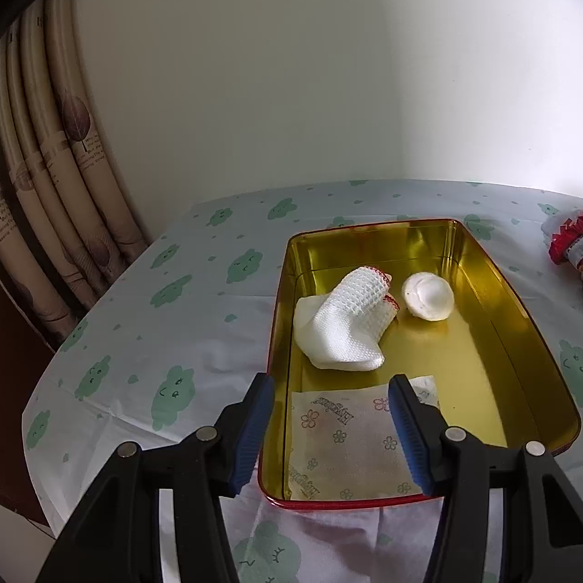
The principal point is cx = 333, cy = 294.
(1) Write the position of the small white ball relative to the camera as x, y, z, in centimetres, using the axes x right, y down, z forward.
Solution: (7.9, -0.7, 21.8)
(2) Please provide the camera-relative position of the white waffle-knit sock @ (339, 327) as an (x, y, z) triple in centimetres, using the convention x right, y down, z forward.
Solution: (0.6, 1.6, 18.8)
